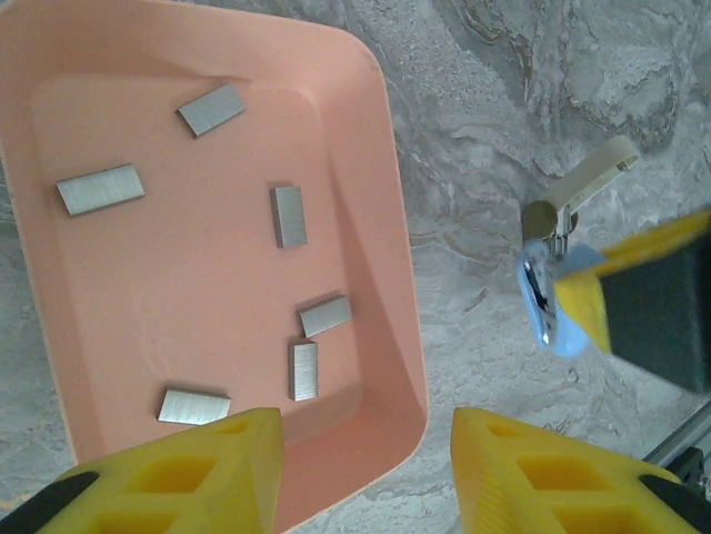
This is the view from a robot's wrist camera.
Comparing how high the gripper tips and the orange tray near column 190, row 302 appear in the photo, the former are lower.
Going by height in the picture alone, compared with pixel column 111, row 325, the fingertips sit lower.
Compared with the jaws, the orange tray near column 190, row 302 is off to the left.
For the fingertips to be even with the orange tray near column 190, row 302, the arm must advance 0.085 meters.
